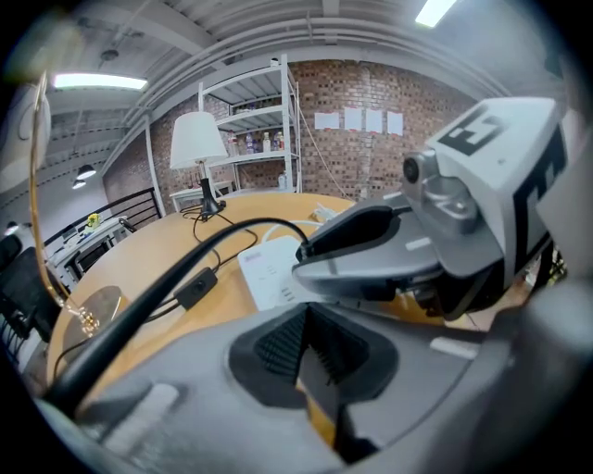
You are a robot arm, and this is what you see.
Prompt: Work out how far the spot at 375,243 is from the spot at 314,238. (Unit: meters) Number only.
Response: 0.053

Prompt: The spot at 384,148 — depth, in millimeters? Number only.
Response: 1385

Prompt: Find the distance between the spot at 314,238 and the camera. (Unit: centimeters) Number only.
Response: 11.7

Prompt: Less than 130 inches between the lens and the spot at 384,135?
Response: yep

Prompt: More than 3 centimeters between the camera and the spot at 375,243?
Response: yep

